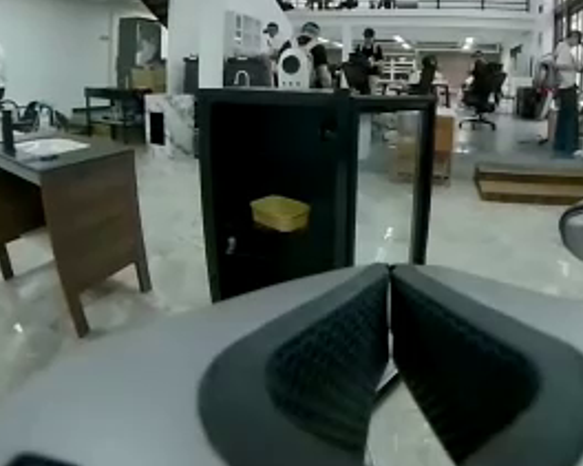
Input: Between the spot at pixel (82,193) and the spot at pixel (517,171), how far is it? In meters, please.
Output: 3.34 meters
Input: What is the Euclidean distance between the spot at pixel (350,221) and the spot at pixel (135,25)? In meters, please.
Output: 5.49 meters
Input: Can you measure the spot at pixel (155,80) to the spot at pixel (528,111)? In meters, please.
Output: 5.67 meters
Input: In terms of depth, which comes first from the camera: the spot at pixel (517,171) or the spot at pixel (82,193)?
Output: the spot at pixel (82,193)
